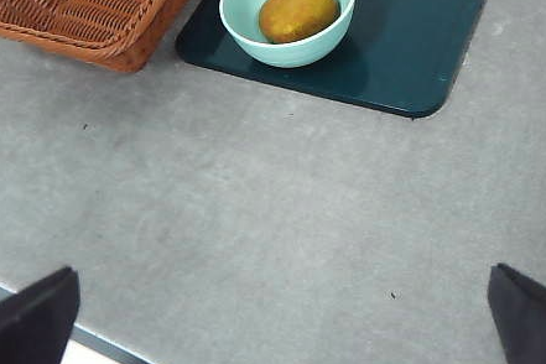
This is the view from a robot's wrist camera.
Estimate how far the flat dark rectangular tray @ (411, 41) sits to the left or right of the gripper tips. In centimetres, please.
Answer: Right: 11 cm
my fingertips and the small oval brownish-orange fruit, less than 30 cm apart? Reply YES or NO.
Answer: NO
How far to go forward till I'm level with the flat dark rectangular tray (centimetres)?
Answer: 40 cm
